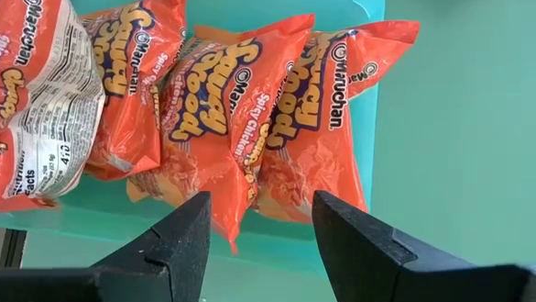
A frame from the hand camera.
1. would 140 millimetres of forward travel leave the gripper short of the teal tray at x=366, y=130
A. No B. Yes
A.
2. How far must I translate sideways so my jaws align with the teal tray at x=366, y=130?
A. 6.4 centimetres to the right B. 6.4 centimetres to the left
A.
